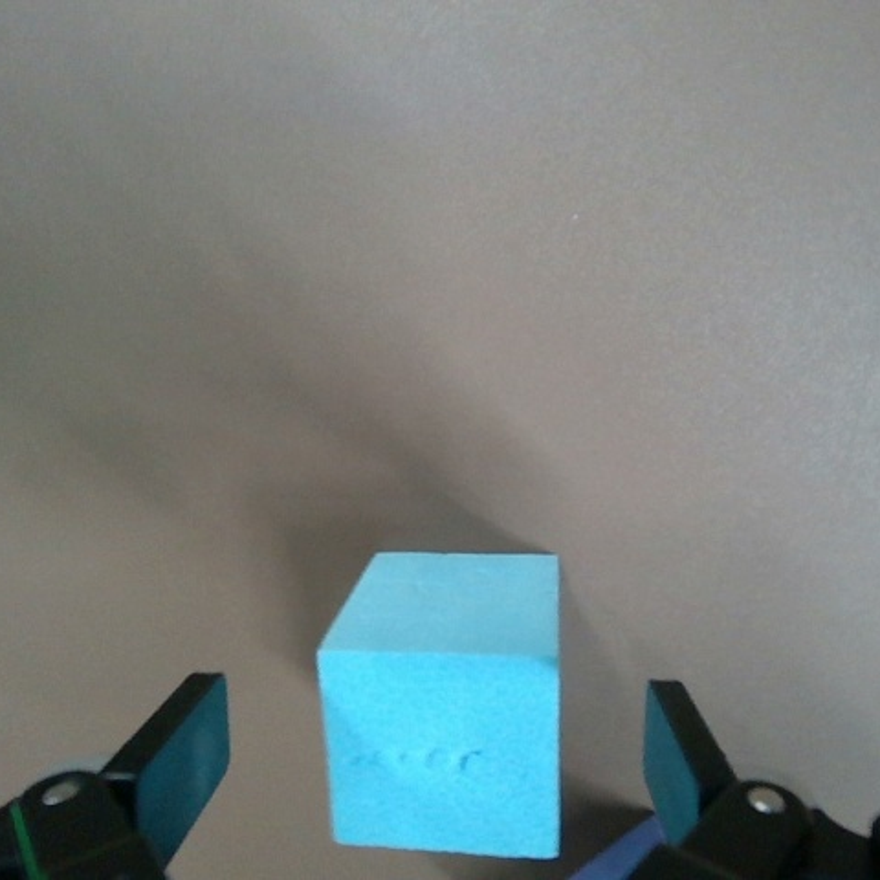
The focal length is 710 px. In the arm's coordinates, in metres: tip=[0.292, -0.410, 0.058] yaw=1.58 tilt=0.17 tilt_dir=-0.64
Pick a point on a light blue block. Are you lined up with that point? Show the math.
Light blue block: at (446, 701)
Going straight down, the gripper lands at: (441, 702)
Gap right in the image ≈ 0.001 m
Gap up in the image ≈ 0.000 m
Image right, in the arm's axes = (cos(yaw), sin(yaw)) = (cos(1.58), sin(1.58)) = (-0.009, 1.000)
Image up, in the arm's axes = (-sin(yaw), cos(yaw)) = (-1.000, -0.009)
Move = gap right * image right + gap up * image up = 0.001 * (-0.009, 1.000) + 0.000 * (-1.000, -0.009) = (0.000, 0.001) m
New position = tip + move = (0.292, -0.410) + (0.000, 0.001) = (0.292, -0.409) m
Distance to move = sqrt(0.000^2 + 0.001^2) = 0.001 m
Lined up (within 0.02 m)? 0.001 < 0.02, so yes
